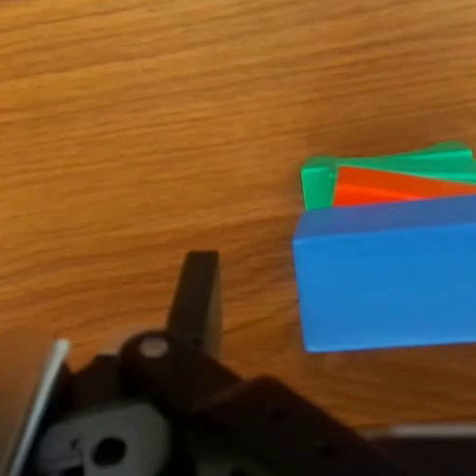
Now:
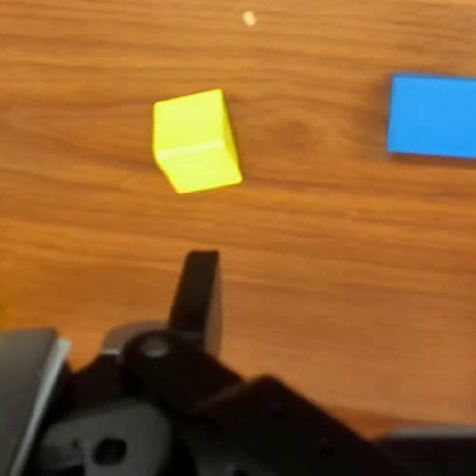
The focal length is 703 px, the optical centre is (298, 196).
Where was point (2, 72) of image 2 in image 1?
out of view
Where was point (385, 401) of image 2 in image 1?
[191, 214]
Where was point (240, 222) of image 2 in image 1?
out of view
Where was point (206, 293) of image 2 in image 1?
on the gripper
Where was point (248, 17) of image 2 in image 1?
out of view
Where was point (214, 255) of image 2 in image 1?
on the gripper
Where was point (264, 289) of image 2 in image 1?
[29, 123]
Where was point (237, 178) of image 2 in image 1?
out of view
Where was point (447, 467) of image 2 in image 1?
on the gripper
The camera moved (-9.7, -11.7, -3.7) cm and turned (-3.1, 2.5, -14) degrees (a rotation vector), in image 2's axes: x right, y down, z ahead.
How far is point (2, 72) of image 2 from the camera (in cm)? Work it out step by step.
Same point in image 1: out of view, so can't triangulate
Depth by eye ≈ 31.5 cm
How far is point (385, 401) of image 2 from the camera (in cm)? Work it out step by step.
Same point in image 1: (191, 214)
Lens distortion: small
Without the rotation = (191, 214) rotated by (3.1, -2.5, 14) degrees = (163, 146)
Disparity in y = 146 − 401 = -255 px
Pixels from centre = 146 − 196 = -50 px
Depth = (focal length × move down − pixels from centre × move ahead) / disparity = (703 × (-11.7) − (-50) × (-3.7)) / (-255) = (-8225.1 − 185) / (-255) = -8410.1 / (-255) = 33.0 cm
